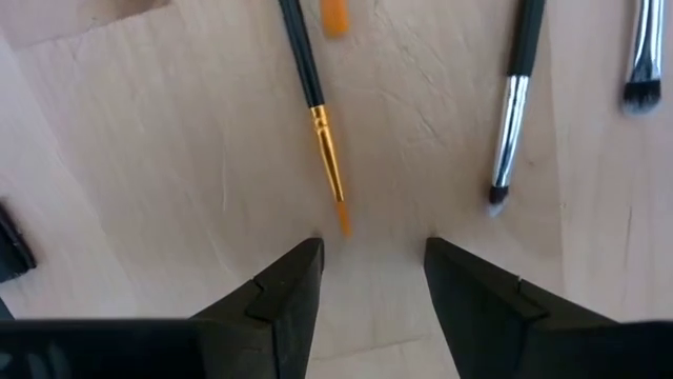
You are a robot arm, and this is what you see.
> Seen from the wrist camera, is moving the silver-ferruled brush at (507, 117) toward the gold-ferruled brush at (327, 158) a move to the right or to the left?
Left
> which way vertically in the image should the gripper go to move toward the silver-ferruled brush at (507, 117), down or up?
Up
